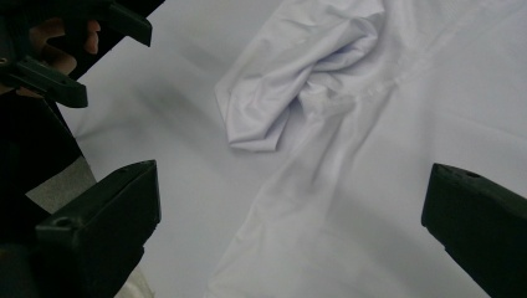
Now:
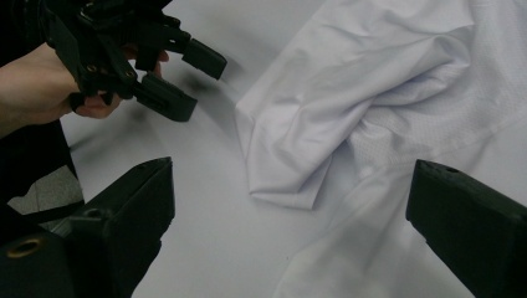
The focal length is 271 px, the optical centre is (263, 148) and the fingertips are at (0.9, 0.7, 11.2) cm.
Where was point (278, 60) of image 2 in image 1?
[248, 48]
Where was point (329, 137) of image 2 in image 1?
[284, 95]
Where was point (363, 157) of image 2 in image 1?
[308, 106]
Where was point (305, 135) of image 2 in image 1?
[266, 96]
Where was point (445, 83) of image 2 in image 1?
[363, 52]
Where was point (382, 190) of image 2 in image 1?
[320, 124]
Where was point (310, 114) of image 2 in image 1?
[269, 81]
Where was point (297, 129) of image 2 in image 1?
[261, 92]
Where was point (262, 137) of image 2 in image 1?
[236, 103]
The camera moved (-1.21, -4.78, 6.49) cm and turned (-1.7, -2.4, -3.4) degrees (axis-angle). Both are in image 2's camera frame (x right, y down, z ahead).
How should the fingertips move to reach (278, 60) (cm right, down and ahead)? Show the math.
Match in image 1: (248, 48)
Lens distortion: small
With the camera's turn undone = (248, 48) rotated by (1.7, 2.4, 3.4) degrees = (266, 38)
Parallax in y = 38 - 60 = -22 px
Pixels from centre = 38 - 148 = -110 px
Depth = (focal length * move down - pixels from centre * move ahead) / parallax = (271 * (-4.78) - (-110) * 6.49) / (-22) = (-1295.38 - (-713.9)) / (-22) = -581.48 / (-22) = 26.4 cm
Right of the camera = (x - centre x) * depth / focal length = (278 - 263) * 26.4 / 271 = 1.5 cm
Down from the camera = (y - centre y) * depth / focal length = (60 - 148) * 26.4 / 271 = -8.6 cm
From the fingertips = (right, down, depth) - fingertips = (1.5, -8.6, 26.4) - (0.9, 0.7, 11.2) = (0.6, -9.3, 15.2) cm
Between the fingers? no
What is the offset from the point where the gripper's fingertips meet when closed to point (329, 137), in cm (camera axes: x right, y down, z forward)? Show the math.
Match in image 1: (284, 95)
Lens distortion: small
With the camera's turn undone = (284, 95) rotated by (1.7, 2.4, 3.4) degrees = (299, 88)
Parallax in y = 88 - 137 = -49 px
Pixels from centre = 88 - 148 = -60 px
Depth = (focal length * move down - pixels from centre * move ahead) / parallax = (271 * (-4.78) - (-60) * 6.49) / (-49) = (-1295.38 - (-389.4)) / (-49) = -905.98 / (-49) = 18.5 cm
Right of the camera = (x - centre x) * depth / focal length = (329 - 263) * 18.5 / 271 = 4.5 cm
Down from the camera = (y - centre y) * depth / focal length = (137 - 148) * 18.5 / 271 = -0.8 cm
From the fingertips = (right, down, depth) - fingertips = (4.5, -0.8, 18.5) - (0.9, 0.7, 11.2) = (3.6, -1.5, 7.3) cm
Between the fingers? no
